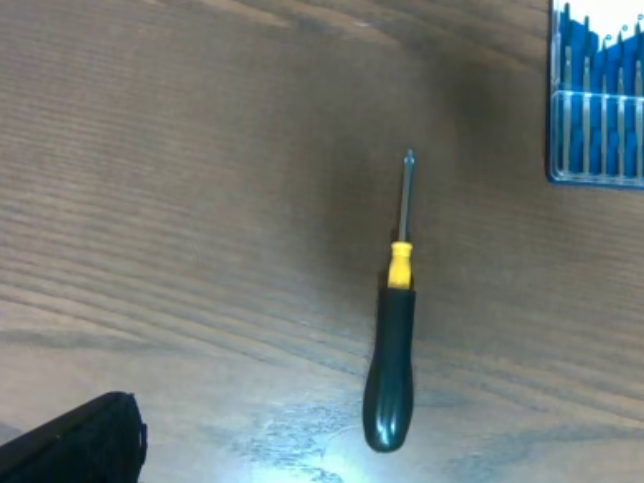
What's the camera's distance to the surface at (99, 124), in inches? around 12 in
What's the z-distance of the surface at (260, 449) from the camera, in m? around 0.27 m
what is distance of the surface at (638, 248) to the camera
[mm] around 259 mm
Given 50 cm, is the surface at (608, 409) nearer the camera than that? yep
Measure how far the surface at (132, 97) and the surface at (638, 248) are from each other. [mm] around 284 mm
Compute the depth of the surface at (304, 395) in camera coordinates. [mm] around 270 mm
